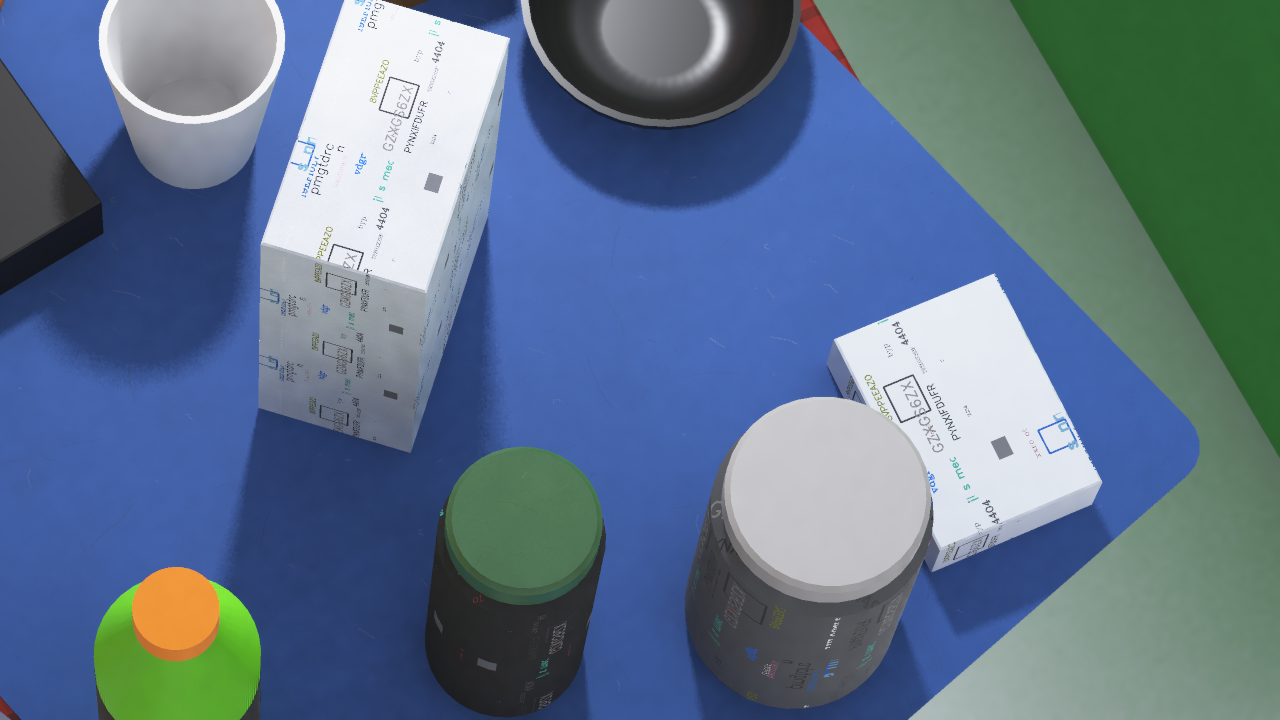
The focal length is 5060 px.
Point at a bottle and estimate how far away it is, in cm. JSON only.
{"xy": [177, 652], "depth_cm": 173.4}
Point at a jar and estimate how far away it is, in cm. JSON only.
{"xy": [514, 581], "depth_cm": 177.1}
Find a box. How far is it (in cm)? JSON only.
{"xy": [378, 221], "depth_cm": 179.3}
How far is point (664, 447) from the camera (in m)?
1.951
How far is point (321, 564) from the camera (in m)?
1.923
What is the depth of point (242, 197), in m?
1.974
